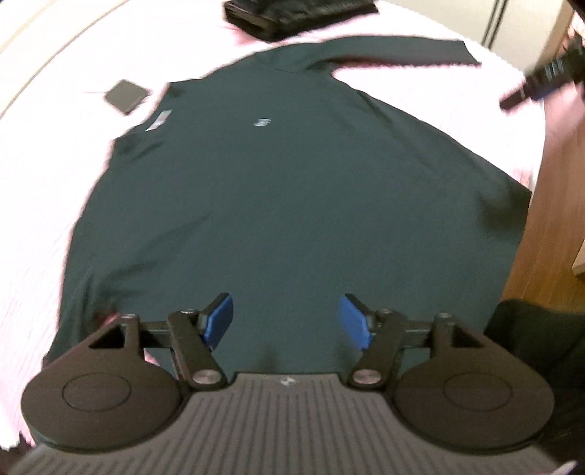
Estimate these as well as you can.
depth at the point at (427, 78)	36.1 cm
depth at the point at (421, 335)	8.5 cm
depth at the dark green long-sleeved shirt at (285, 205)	28.7 cm
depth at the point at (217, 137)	34.0 cm
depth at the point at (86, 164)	42.0 cm
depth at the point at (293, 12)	45.1 cm
